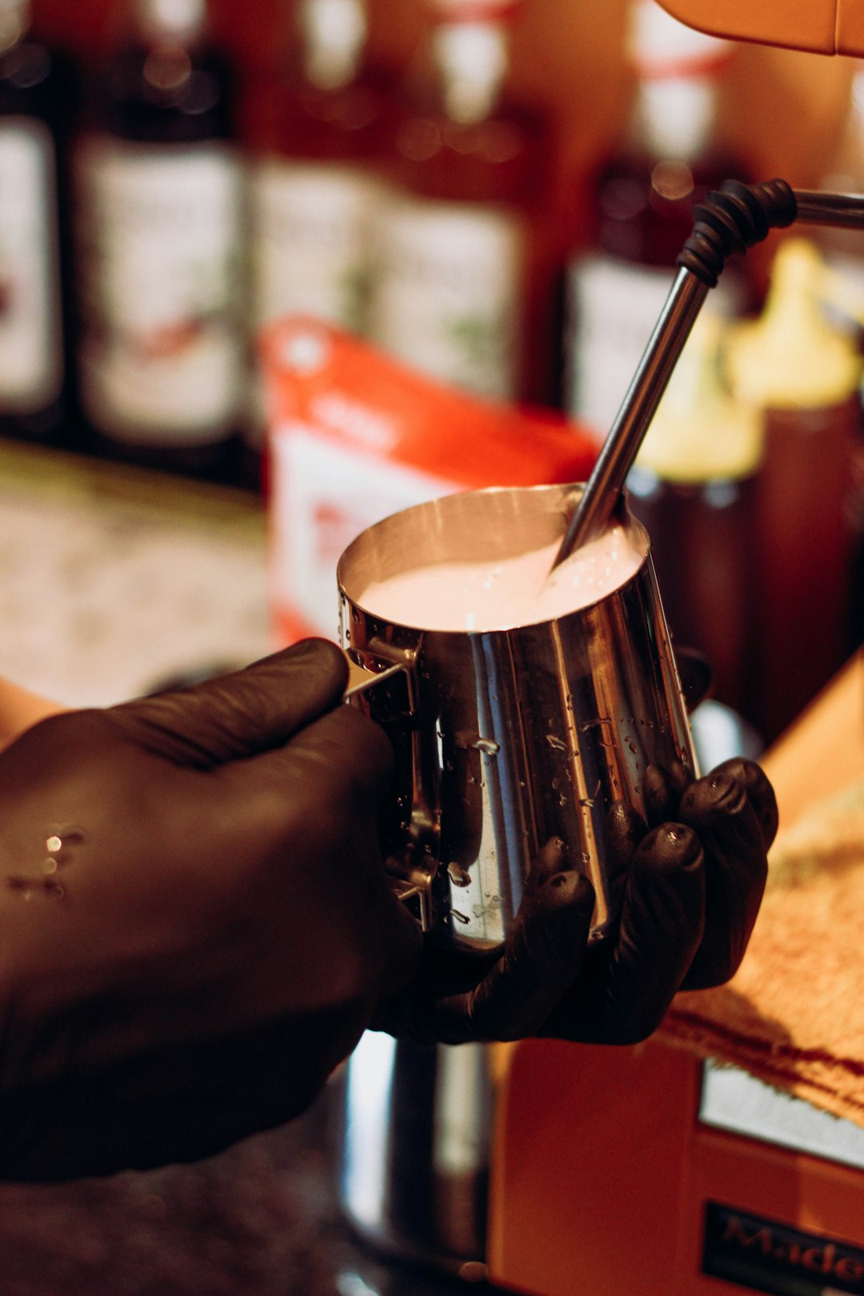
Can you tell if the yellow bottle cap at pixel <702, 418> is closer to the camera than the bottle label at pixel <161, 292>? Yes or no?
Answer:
yes
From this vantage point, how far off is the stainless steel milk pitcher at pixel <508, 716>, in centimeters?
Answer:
The stainless steel milk pitcher at pixel <508, 716> sits 52.3 centimeters from the camera.
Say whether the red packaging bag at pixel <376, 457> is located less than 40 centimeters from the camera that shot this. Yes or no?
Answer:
no
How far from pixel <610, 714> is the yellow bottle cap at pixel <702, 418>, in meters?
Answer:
The real-world distance between the yellow bottle cap at pixel <702, 418> and pixel <610, 714> is approximately 0.277 meters.
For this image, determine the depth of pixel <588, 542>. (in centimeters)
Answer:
The camera sees pixel <588, 542> at a depth of 55.7 centimeters.
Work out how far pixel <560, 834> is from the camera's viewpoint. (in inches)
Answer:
From the lens, pixel <560, 834> is about 20.9 inches away.
